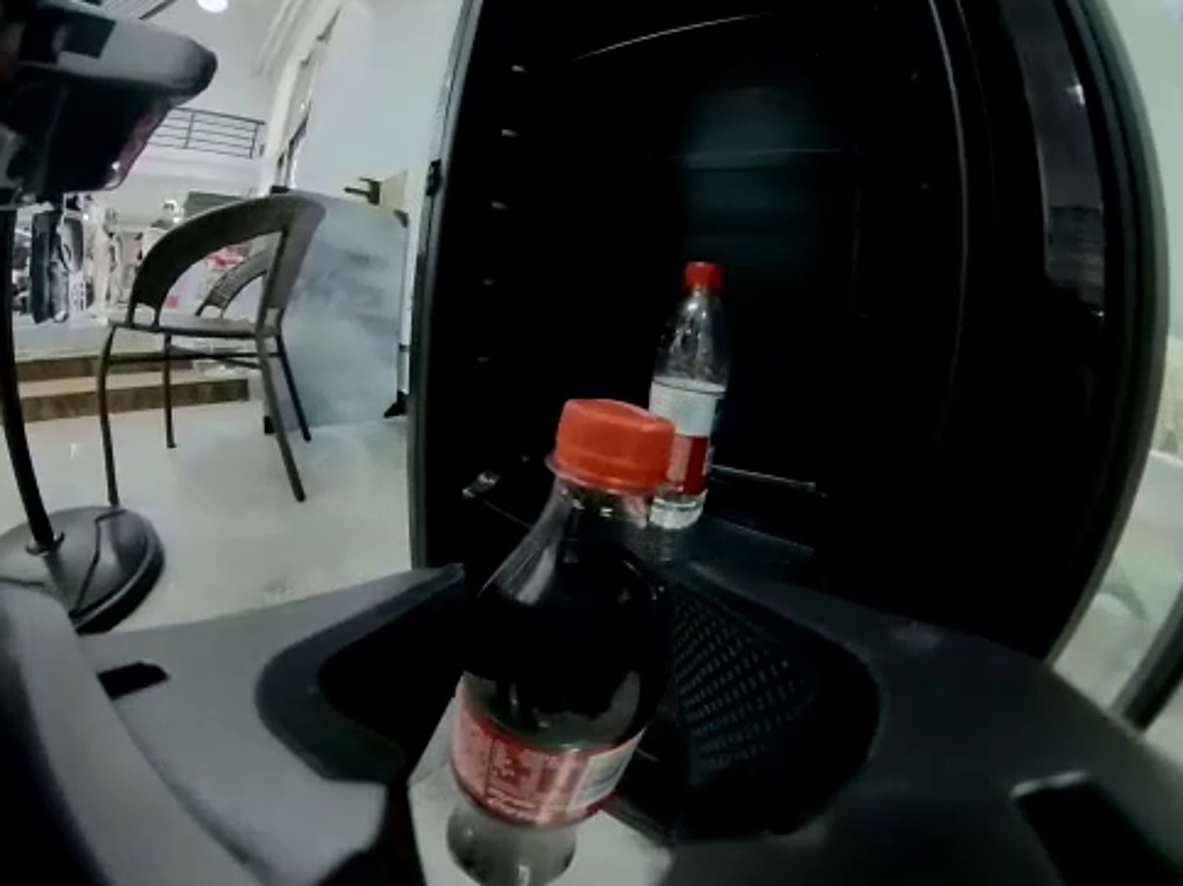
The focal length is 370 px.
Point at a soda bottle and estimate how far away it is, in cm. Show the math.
Pixel: (691, 363)
Edges: (651, 388), (721, 401)
Apparent size = √((721 - 651)² + (401 - 388)²) = 71 px
Actual size ≈ 5.8 cm
Depth = focal length × actual size / apparent size = 370 × 5.8 / 71 = 30.2 cm
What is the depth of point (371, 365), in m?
1.338
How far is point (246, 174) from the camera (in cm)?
436.9
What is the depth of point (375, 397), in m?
1.376
